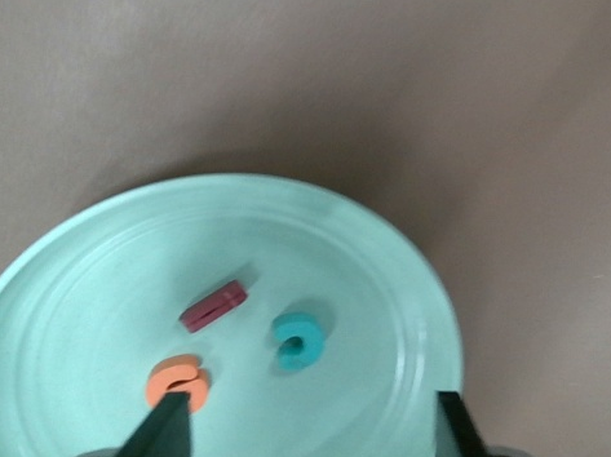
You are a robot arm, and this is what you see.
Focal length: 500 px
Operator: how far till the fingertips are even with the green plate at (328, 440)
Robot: 6.6 cm
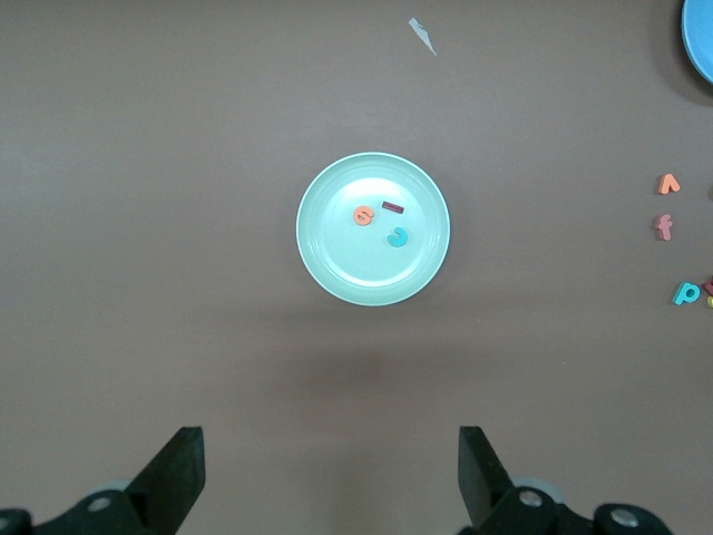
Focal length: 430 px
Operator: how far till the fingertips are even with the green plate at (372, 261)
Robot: 42.0 cm
